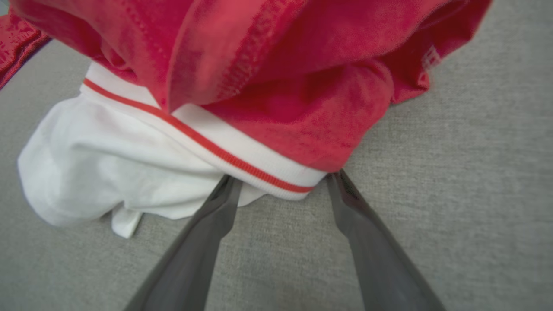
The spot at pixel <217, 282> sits 0.102 m from the camera.
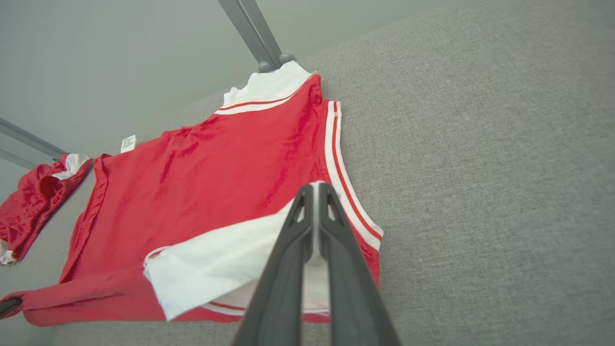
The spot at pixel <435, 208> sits 0.181 m from the camera.
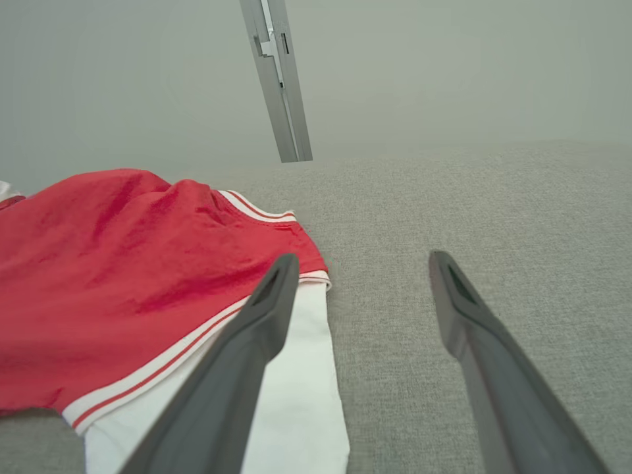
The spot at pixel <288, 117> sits 0.714 m from the camera.
